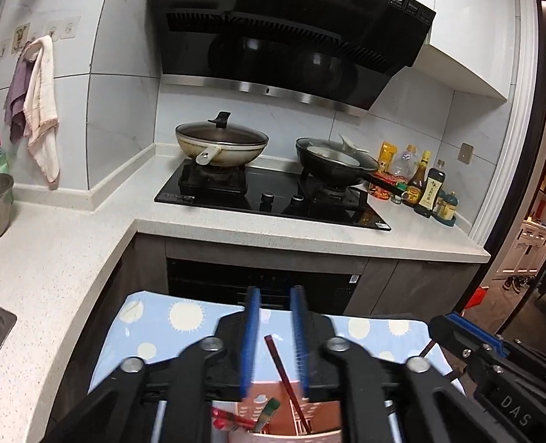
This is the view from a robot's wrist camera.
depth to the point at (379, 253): 29.0 in
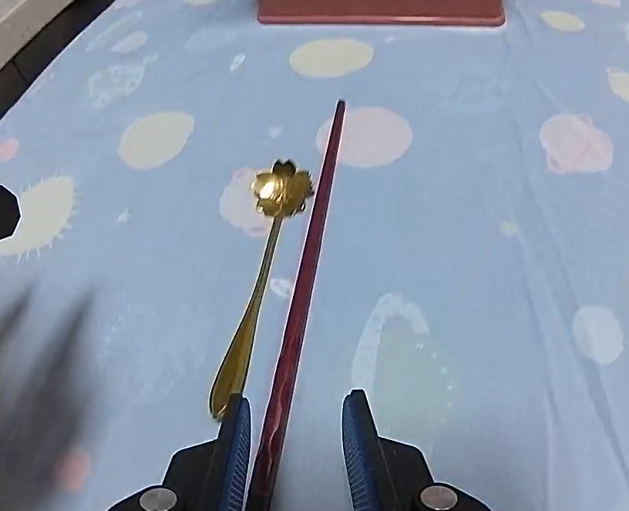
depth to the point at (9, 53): 14.7 in
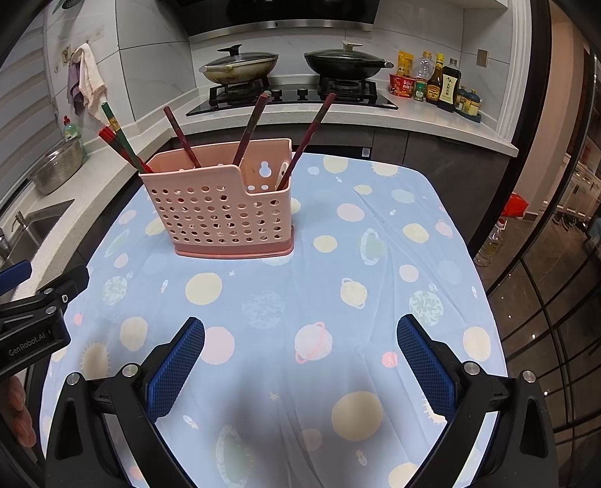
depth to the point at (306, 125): 26.1 in
